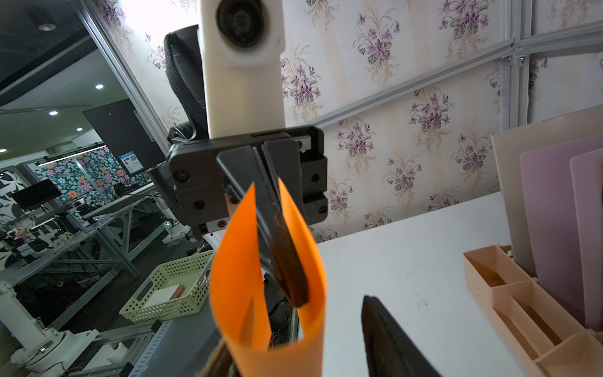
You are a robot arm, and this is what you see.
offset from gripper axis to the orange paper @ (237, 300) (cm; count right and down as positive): [-2.3, -2.5]
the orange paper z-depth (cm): 7.1
